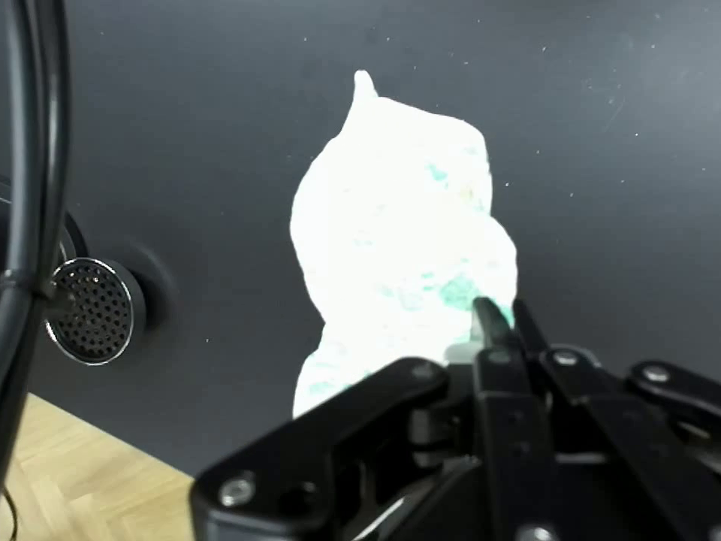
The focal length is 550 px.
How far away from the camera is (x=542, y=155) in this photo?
0.383 m

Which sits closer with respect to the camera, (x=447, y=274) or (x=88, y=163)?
(x=447, y=274)

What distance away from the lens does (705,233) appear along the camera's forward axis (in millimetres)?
357

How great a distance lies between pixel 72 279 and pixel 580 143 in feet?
1.375

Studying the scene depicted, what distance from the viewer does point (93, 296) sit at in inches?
18.83

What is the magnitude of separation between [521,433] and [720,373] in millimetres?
357

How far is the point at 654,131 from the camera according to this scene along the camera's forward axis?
0.358 metres

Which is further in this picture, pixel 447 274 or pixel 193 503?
pixel 447 274

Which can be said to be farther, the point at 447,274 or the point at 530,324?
the point at 447,274

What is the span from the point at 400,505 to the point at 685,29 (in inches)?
14.61

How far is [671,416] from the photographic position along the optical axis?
109 millimetres

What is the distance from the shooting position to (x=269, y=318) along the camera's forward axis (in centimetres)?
46.5

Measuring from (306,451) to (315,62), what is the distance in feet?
1.251

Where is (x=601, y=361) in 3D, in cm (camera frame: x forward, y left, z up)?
(38.9, -17.6, -6.7)

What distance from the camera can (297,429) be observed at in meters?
0.101

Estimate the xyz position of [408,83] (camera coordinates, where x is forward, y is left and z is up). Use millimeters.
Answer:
(405, -36, 138)

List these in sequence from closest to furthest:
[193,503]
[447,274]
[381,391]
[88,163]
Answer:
[193,503] < [381,391] < [447,274] < [88,163]

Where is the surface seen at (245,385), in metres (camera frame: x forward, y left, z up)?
(0.481, 0.097, -0.099)

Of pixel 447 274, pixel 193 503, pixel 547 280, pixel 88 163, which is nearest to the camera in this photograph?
pixel 193 503

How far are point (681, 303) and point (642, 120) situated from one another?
0.129 meters

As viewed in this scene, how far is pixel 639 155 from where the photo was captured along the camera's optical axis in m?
0.363

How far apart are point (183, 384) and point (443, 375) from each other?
424 millimetres

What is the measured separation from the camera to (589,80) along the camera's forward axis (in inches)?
14.45
